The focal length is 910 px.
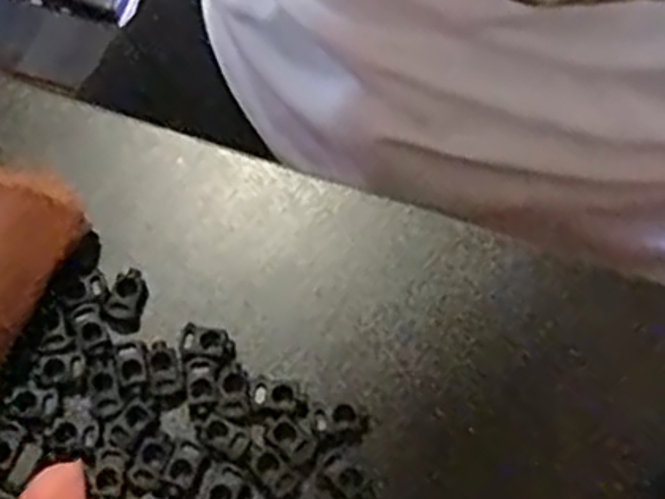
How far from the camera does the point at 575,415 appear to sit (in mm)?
290

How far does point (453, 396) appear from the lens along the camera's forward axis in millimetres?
308

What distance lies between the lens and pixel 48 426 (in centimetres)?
24.6

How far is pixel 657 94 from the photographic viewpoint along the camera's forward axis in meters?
0.28

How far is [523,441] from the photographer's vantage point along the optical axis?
0.29 meters

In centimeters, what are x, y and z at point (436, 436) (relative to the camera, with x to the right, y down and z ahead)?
(3.2, 6.1, 30.3)

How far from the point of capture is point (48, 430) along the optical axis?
24.6 centimetres

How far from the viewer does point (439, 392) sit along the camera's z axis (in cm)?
31.1

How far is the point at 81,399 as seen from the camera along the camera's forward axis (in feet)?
0.82

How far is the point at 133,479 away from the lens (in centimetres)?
24.3
